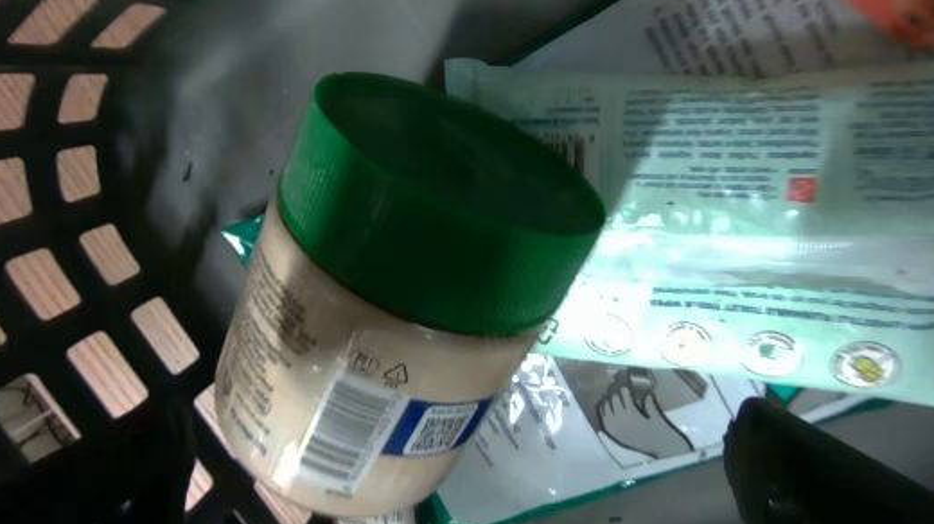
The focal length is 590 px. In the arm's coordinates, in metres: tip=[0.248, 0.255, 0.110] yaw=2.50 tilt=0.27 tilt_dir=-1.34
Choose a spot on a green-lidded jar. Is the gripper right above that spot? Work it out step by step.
Green-lidded jar: at (433, 225)
Where the gripper would land: (463, 386)
Gap right in the image: about -0.003 m
Gap up in the image: about 0.033 m
Image right, in the arm's axes = (cos(yaw), sin(yaw)) = (cos(2.50), sin(2.50)) = (-0.801, 0.598)
Image up, in the arm's axes = (-sin(yaw), cos(yaw)) = (-0.598, -0.801)
Move = gap right * image right + gap up * image up = -0.003 * (-0.801, 0.598) + 0.033 * (-0.598, -0.801) = (-0.017, -0.028) m
Goal = tip + move = (0.248, 0.255) + (-0.017, -0.028) = (0.231, 0.227) m
Distance to move = sqrt((-0.017)^2 + (-0.028)^2) = 0.033 m
Lined up (within 0.02 m)? 0.033 >= 0.02, so no
